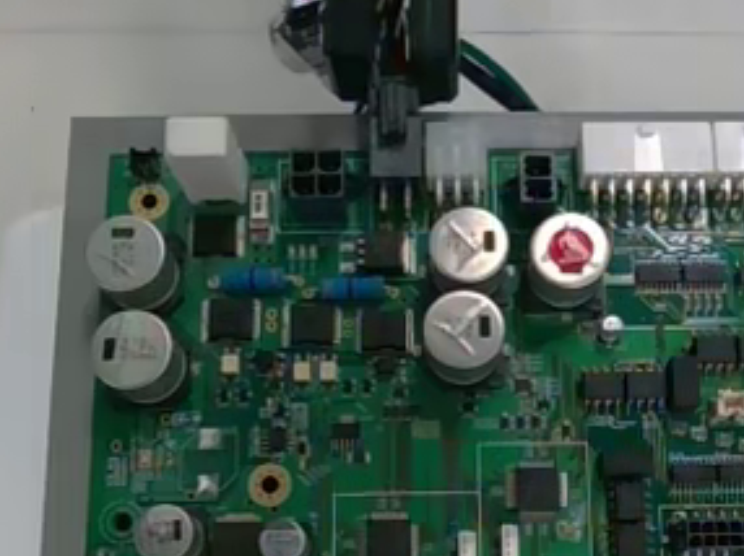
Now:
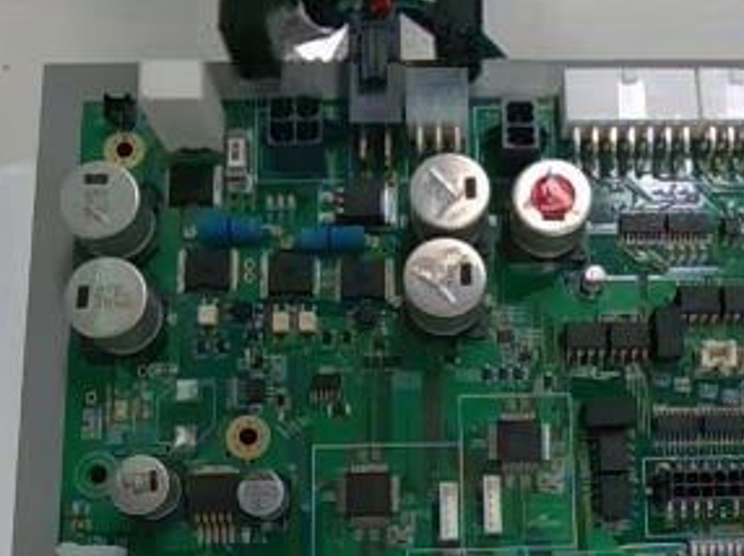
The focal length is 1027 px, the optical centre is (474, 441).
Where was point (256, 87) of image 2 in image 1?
[278, 139]
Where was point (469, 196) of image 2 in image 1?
[488, 248]
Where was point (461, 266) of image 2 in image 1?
[480, 318]
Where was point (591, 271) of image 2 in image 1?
[608, 321]
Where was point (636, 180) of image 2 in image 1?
[651, 231]
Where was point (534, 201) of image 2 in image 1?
[552, 254]
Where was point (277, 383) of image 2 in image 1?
[298, 431]
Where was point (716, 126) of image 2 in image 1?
[731, 177]
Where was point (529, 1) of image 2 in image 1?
[544, 44]
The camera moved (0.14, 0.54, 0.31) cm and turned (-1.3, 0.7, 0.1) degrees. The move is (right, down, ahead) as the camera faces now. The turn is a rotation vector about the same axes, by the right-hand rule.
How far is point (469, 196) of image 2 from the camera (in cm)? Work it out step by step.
Match in image 1: (488, 248)
Lens distortion: small
Without the rotation = (488, 248) rotated by (1.3, -0.7, -0.1) degrees = (475, 224)
Parallax in y = 224 - 196 = 28 px
Pixels from centre = 224 - 441 = -217 px
Depth = (focal length × move down - pixels from centre × move ahead) / parallax = (1027 × 0.54 - (-217) × 0.31) / 28 = (554.58 - (-67.27)) / 28 = 621.85 / 28 = 22.2 cm
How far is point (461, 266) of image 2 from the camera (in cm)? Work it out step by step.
Match in image 1: (480, 318)
Lens distortion: small
Without the rotation = (480, 318) rotated by (1.3, -0.7, -0.1) degrees = (467, 294)
Parallax in y = 294 - 266 = 28 px
Pixels from centre = 294 - 441 = -147 px
Depth = (focal length × move down - pixels from centre × move ahead) / parallax = (1027 × 0.54 - (-147) × 0.31) / 28 = (554.58 - (-45.57)) / 28 = 600.15 / 28 = 21.4 cm
